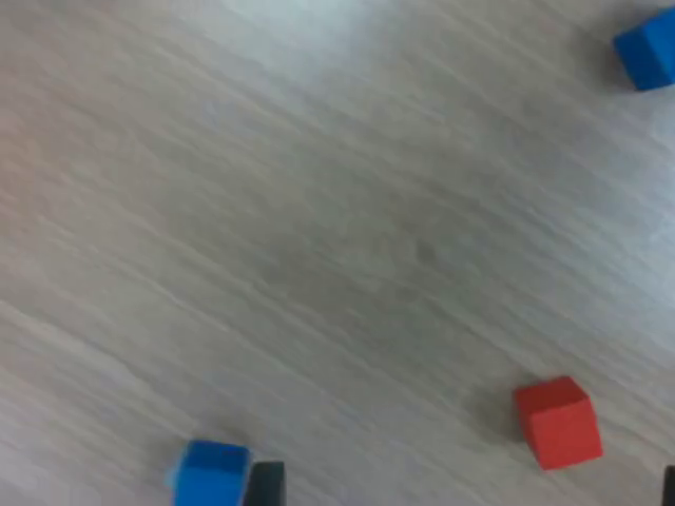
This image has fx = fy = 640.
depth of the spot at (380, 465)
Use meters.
0.287
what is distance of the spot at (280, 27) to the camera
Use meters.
0.263
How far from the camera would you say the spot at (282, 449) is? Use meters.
0.286
